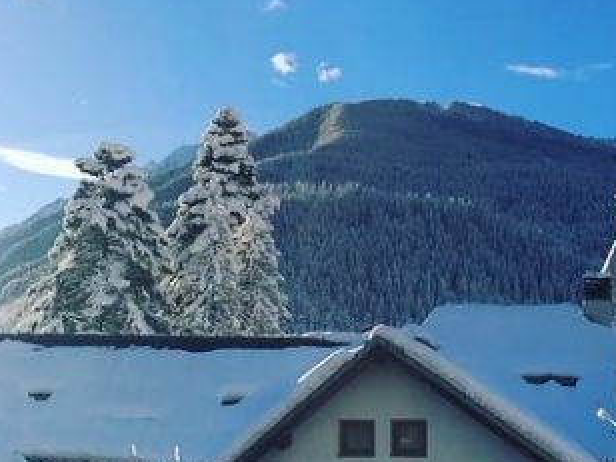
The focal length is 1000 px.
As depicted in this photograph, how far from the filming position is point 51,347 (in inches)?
1091

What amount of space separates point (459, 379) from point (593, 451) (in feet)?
10.3

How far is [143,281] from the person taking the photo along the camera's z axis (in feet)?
144

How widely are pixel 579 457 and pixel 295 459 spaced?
5925 millimetres

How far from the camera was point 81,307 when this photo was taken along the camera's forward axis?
42375mm

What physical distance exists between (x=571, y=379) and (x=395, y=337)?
17.6 feet

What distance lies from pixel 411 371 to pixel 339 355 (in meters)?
1.50

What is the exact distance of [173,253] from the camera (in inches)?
1805

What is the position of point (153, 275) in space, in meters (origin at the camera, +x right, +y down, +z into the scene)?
(-6.23, 1.97, 44.08)

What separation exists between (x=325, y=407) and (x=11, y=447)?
7495 millimetres

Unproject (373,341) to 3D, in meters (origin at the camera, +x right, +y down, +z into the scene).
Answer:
(1.30, 2.17, 19.68)

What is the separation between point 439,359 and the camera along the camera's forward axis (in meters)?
19.3

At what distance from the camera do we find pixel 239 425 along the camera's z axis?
22.2 metres

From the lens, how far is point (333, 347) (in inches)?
998

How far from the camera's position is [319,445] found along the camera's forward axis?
2059 cm

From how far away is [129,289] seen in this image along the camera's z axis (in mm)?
43000

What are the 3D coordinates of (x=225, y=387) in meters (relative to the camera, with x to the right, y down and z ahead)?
(-1.86, 3.71, 24.15)
